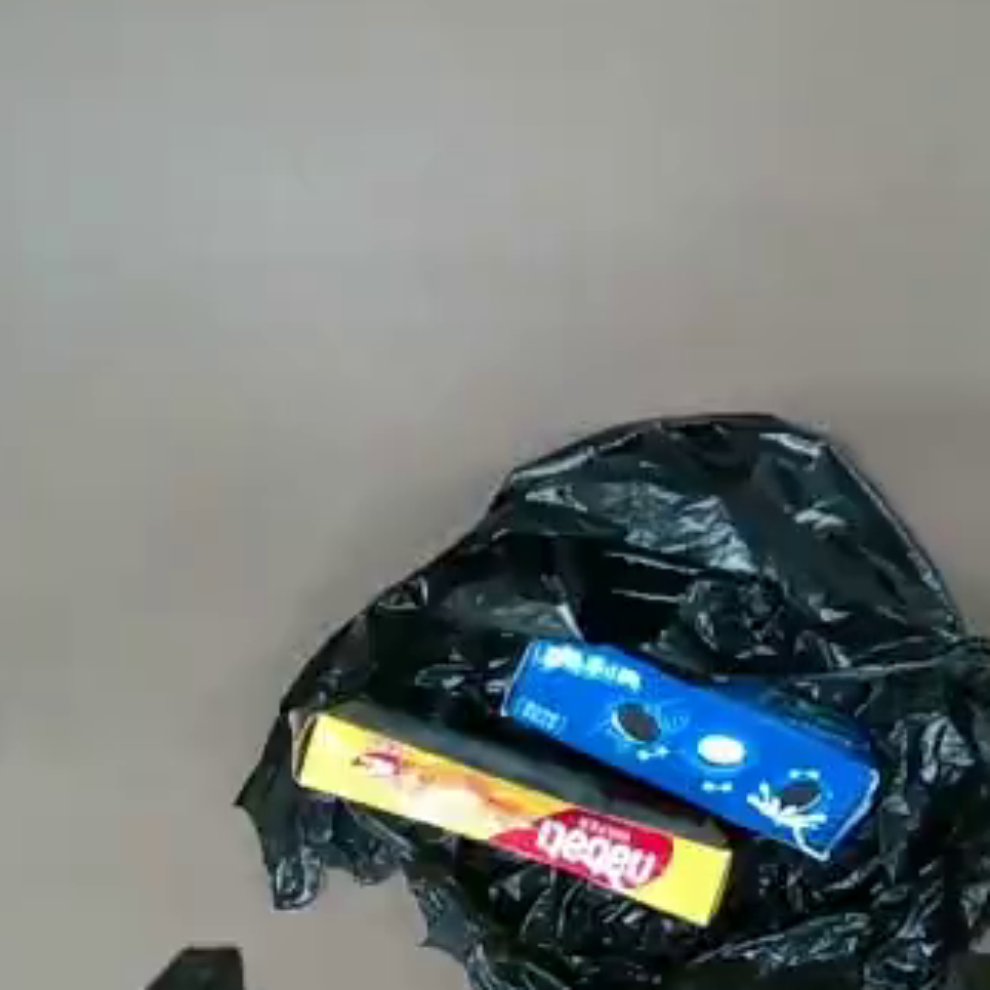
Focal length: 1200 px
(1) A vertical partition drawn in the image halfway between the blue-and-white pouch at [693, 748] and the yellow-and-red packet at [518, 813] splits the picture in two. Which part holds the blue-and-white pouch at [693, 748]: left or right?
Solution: right
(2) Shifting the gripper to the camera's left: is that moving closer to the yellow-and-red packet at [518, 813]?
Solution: yes
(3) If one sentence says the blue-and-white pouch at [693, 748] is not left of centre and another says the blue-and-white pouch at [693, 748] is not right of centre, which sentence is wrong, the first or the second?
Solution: the second
